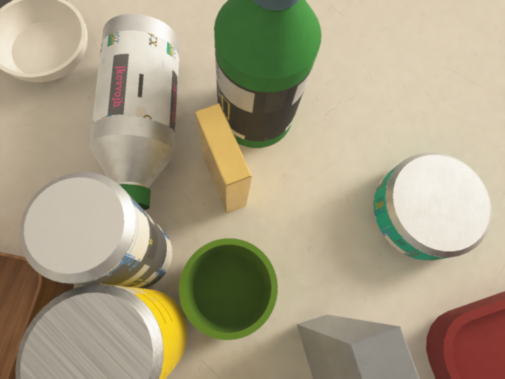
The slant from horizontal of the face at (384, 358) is 0 degrees.
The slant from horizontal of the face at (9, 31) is 58 degrees.
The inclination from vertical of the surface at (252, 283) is 90 degrees.
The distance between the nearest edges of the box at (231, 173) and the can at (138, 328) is 78 millimetres.
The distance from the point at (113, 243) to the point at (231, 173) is 90 millimetres.
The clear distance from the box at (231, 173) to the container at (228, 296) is 27 millimetres.
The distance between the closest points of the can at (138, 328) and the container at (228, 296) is 5 millimetres.
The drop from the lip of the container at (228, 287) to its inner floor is 46 millimetres.
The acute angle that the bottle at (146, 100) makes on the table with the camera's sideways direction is 89 degrees.
